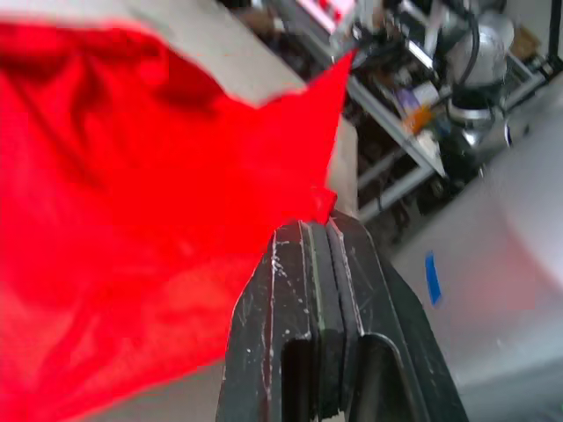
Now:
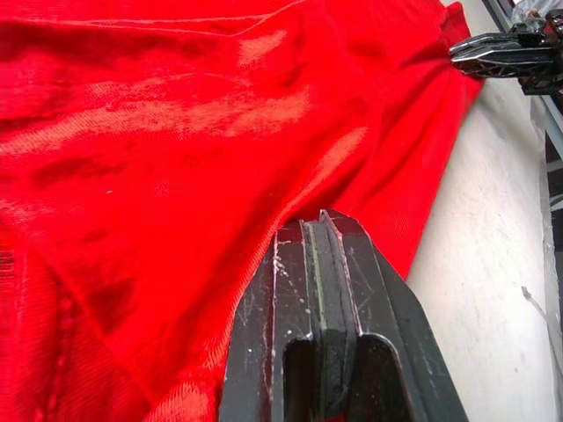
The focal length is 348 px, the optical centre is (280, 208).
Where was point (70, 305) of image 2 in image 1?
out of view
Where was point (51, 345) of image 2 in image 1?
out of view
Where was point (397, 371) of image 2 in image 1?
on the gripper
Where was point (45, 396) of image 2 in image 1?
out of view
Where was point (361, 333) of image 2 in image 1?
on the gripper
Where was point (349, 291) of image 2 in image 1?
on the gripper
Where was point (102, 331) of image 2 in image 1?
out of view
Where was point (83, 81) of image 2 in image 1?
out of view
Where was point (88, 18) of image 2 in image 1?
out of view
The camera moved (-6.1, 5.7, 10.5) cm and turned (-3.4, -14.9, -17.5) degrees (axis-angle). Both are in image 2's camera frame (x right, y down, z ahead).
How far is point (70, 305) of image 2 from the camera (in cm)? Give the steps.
Same point in image 1: out of view, so can't triangulate
Estimated depth ≈ 6.9 cm
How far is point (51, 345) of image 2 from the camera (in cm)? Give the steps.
Same point in image 1: out of view, so can't triangulate
Estimated depth ≈ 6.6 cm
